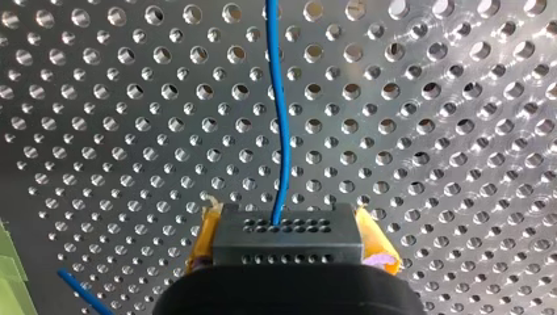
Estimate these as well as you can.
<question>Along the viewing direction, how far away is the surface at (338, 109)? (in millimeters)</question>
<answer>approximately 218 millimeters</answer>
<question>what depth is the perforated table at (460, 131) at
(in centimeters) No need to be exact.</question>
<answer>approximately 22 centimeters</answer>
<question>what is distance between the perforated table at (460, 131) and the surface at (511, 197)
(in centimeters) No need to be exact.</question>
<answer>approximately 5 centimeters</answer>
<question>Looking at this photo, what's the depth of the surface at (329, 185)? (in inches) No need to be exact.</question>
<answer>approximately 10 inches</answer>
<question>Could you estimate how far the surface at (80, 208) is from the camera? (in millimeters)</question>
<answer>approximately 274 millimeters</answer>
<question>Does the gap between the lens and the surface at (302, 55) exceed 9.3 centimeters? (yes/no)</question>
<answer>yes</answer>
